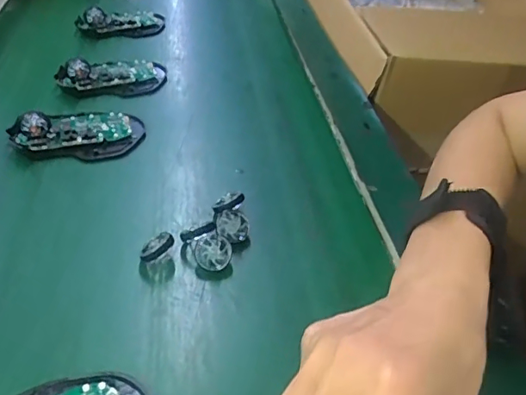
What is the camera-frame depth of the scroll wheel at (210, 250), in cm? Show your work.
Edges: (193, 251), (232, 251)
True size across the line of sight ≈ 2.8 cm
Size in pixels = 232 - 193 = 39 px
Focal length ≈ 490 px
Depth = focal length × true size / size in pixels = 490 × 2.8 / 39 = 35.2 cm
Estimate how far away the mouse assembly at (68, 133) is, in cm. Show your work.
Edges: (6, 131), (146, 133)
True size across the line of sight ≈ 13.0 cm
Size in pixels = √((146 - 6)² + (133 - 131)²) = 140 px
Depth = focal length × true size / size in pixels = 490 × 13.0 / 140 = 45.5 cm
